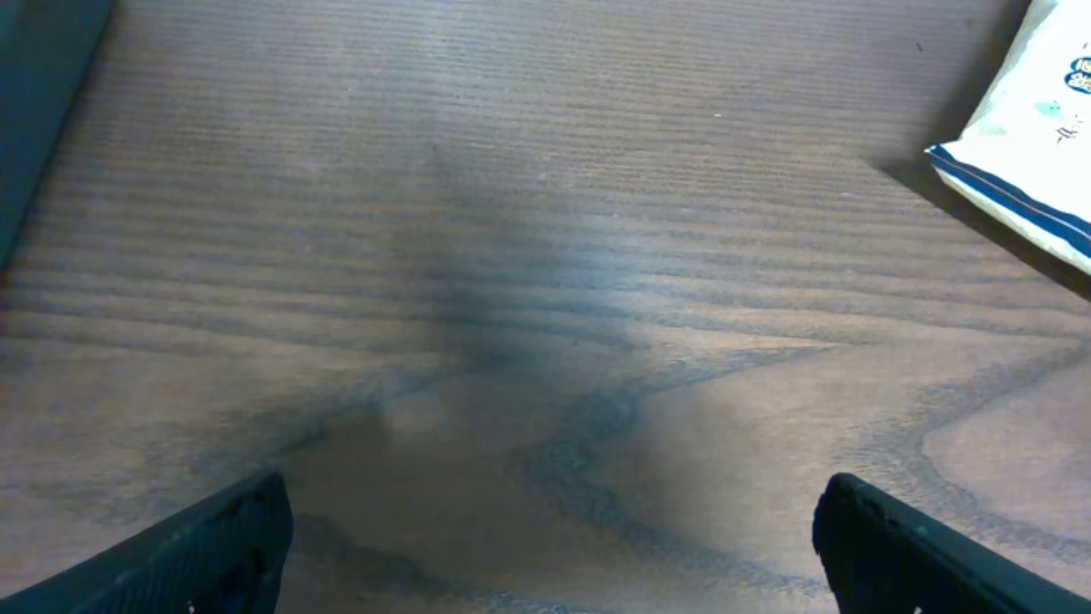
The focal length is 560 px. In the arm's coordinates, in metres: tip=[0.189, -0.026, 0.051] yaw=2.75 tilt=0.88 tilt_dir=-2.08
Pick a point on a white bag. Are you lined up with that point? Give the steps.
White bag: at (1016, 161)
Where the gripper would land if lowered vertically: (514, 521)
Error right in the image ≈ 0.165 m
Error up in the image ≈ 0.116 m
Image right, in the arm's axes = (cos(yaw), sin(yaw)) = (cos(2.75), sin(2.75)) = (-0.924, 0.382)
Image up, in the arm's axes = (-sin(yaw), cos(yaw)) = (-0.382, -0.924)
Move = error right × image right + error up × image up = 0.165 × (-0.924, 0.382) + 0.116 × (-0.382, -0.924) = (-0.197, -0.044) m
New position = tip + move = (0.189, -0.026) + (-0.197, -0.044) = (-0.008, -0.070) m
Length of the move = √((-0.197)² + (-0.044)²) = 0.202 m
Lined up (within 0.02 m)? 0.202 ≥ 0.02, so no
